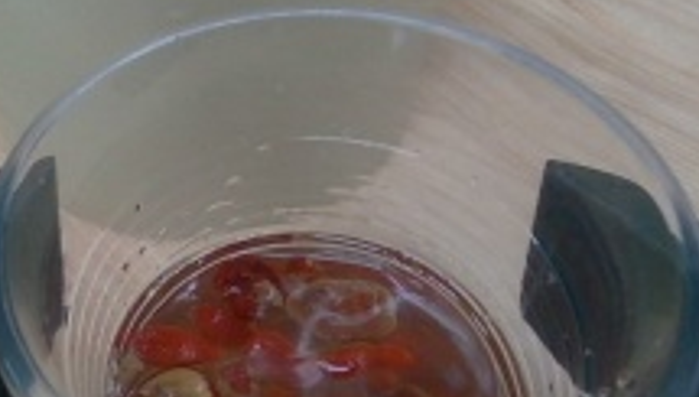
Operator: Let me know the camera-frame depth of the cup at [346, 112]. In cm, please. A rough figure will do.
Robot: 12 centimeters
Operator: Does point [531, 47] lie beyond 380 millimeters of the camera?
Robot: nope
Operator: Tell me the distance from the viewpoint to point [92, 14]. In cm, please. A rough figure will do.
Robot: 16 centimeters
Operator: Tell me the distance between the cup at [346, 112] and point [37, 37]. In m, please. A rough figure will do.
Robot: 0.09 meters
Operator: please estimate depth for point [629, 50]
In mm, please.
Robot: 264 millimeters
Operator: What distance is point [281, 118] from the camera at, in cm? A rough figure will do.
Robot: 12 centimeters
